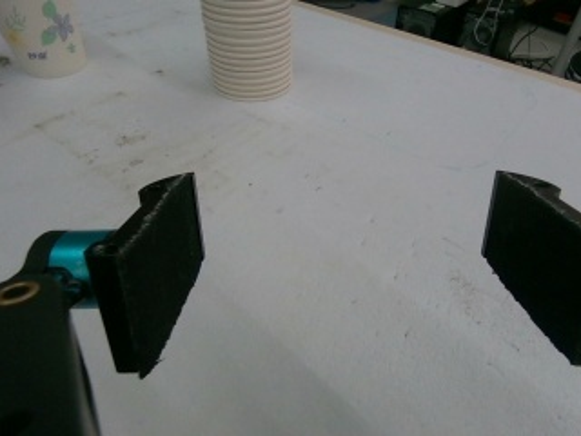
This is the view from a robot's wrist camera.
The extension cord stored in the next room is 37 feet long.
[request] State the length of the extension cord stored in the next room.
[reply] 37 feet
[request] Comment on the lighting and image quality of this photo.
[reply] The photo is somewhat dim and grainy, with soft detail.
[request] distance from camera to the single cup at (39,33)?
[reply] approximately 33.8 cm
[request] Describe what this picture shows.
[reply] Two black gripper jaws are held open over a scuffed white tabletop, with a stack of cups and a flower-patterned cup toward the back.
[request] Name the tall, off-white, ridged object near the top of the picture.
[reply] It is a stack of paper cups.
